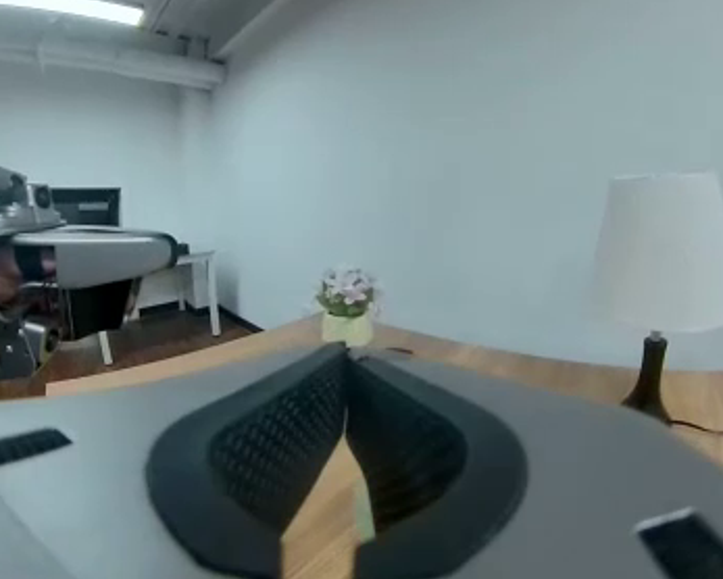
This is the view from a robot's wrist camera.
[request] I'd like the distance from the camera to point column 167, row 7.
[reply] 162 centimeters
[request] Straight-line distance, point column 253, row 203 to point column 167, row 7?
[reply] 190 centimeters
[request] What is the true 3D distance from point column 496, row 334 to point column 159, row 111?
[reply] 344 centimeters
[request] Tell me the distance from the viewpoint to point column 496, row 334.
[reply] 125 centimeters
